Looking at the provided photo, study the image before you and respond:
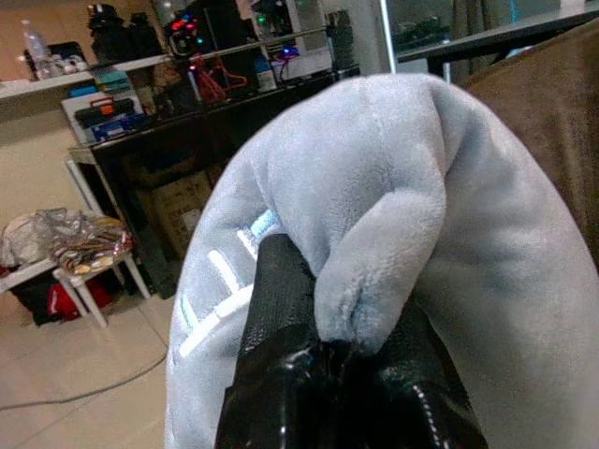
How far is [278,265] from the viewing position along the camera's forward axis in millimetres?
78

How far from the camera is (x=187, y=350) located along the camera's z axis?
0.348ft

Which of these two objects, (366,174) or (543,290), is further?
(543,290)

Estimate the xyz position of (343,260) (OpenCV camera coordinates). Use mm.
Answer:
(7, 6, 60)

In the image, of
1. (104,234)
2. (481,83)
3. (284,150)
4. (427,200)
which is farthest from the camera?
(104,234)

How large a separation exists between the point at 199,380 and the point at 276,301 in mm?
51

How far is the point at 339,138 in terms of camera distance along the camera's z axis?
7.4 centimetres

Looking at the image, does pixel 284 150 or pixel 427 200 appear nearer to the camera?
pixel 427 200

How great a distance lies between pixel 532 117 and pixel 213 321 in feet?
1.90

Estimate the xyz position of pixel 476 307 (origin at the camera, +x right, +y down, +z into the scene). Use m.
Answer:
(0.044, 0.021, 0.095)

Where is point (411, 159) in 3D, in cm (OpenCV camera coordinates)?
(1.9, -1.1, 6.6)

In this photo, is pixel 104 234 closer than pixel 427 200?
No

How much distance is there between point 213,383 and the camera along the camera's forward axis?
0.10 metres

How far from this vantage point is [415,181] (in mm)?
64

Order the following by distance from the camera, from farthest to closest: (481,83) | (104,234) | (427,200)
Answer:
(104,234), (481,83), (427,200)

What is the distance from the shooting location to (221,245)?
0.12m

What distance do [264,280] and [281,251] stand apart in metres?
0.01

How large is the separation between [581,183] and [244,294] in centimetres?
57.7

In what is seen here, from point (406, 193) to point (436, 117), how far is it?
2.2 centimetres

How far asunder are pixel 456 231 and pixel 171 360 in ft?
0.30

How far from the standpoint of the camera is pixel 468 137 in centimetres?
8.8

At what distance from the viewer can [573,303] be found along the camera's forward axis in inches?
3.72

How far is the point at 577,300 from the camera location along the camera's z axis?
0.312 ft
